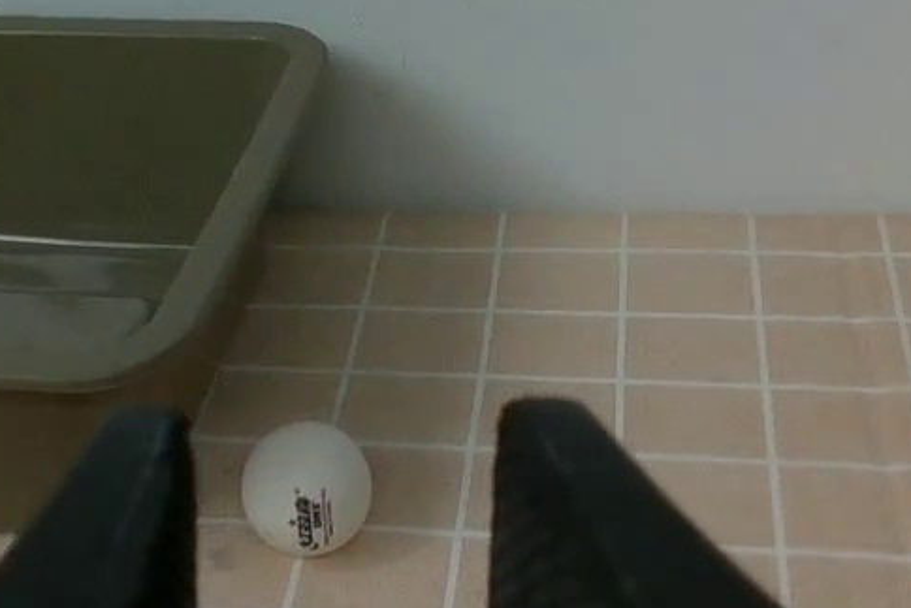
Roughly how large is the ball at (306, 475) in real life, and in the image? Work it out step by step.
Real span ≈ 3.9 cm
Endpoints: (306, 422), (306, 556)
Span in the image = 556 − 422 = 134 px
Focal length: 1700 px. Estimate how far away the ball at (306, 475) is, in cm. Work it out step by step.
Distance from the camera = focal length × real span / span in the image = 1700 × 3.9 / 134 = 49.5 cm
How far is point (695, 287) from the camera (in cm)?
63.4
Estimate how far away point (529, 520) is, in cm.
10.0
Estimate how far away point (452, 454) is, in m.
0.564
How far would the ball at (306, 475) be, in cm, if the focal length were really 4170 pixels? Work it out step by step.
Distance from the camera = focal length × real span / span in the image = 4170 × 3.9 / 134 = 121.4 cm
